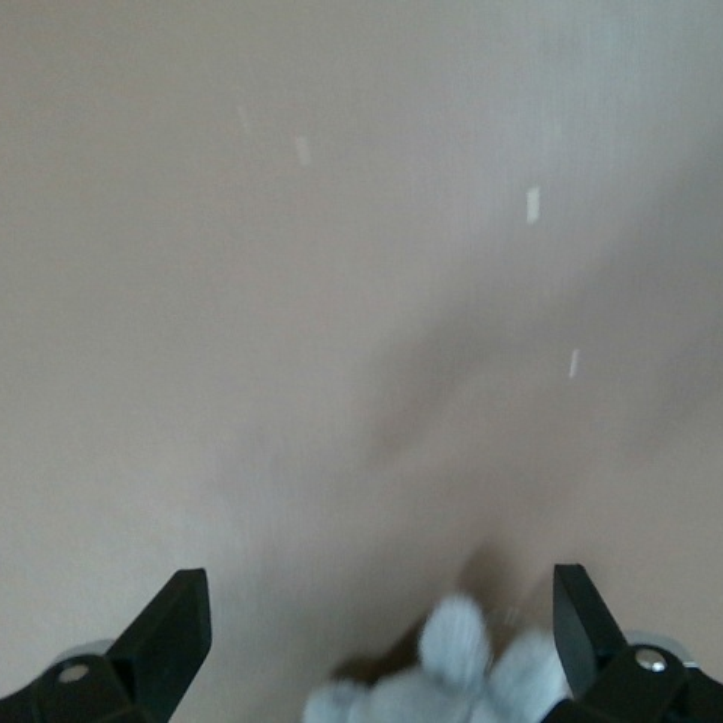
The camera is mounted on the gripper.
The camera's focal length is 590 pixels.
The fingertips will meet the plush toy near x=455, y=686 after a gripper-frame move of 22 mm right, 45 mm down and 15 mm forward.
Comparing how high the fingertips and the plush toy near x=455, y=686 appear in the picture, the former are higher.
